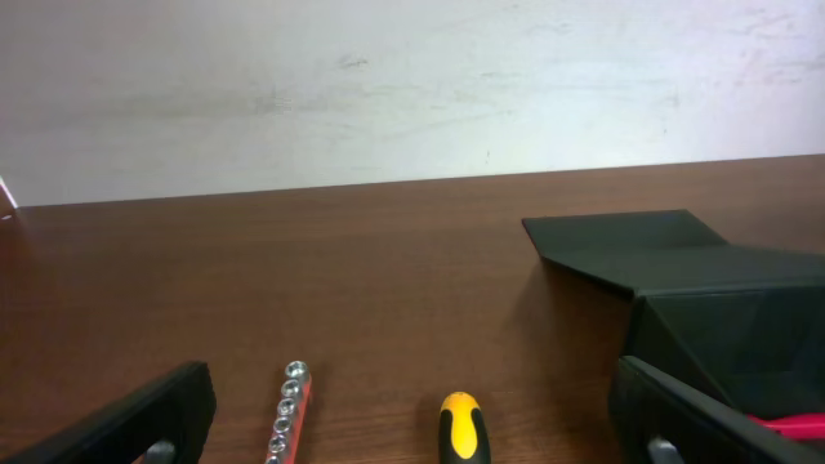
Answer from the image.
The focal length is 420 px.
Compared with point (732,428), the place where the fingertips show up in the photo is higher.
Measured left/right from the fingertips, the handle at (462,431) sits 2.8cm to the right.
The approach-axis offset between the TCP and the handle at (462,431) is 9.1cm.
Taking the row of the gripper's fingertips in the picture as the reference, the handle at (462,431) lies below it.
